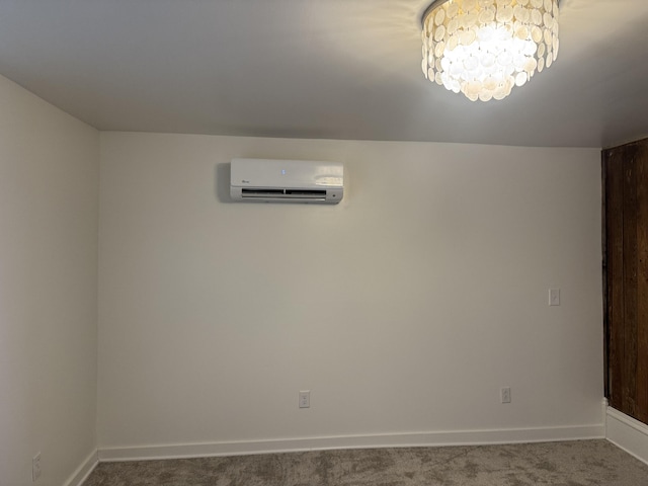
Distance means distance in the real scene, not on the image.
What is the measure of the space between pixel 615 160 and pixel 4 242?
389 cm

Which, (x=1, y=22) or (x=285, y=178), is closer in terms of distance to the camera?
(x=1, y=22)

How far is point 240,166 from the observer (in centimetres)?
245

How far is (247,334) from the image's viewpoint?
265 cm

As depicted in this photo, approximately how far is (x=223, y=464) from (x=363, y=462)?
3.14 feet

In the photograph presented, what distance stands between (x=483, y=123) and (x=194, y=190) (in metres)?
2.00

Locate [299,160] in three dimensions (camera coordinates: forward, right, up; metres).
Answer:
(2.53, -0.17, 0.57)

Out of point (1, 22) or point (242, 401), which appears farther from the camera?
point (242, 401)

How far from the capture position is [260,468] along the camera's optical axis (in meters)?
2.43

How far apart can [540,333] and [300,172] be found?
222 cm

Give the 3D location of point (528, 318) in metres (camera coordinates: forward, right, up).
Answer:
(2.84, 1.59, -0.59)

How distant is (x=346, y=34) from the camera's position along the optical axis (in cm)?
131

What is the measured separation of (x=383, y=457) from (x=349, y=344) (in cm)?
80

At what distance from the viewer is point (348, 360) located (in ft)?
8.93

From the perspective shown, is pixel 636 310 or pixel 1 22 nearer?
pixel 1 22

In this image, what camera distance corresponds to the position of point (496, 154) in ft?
9.28

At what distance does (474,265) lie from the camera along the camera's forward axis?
9.23 ft

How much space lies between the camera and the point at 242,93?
1.85 metres

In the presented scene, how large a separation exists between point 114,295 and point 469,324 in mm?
2602

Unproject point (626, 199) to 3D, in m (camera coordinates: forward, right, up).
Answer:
(2.68, 2.22, 0.32)

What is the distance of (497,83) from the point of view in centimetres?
118
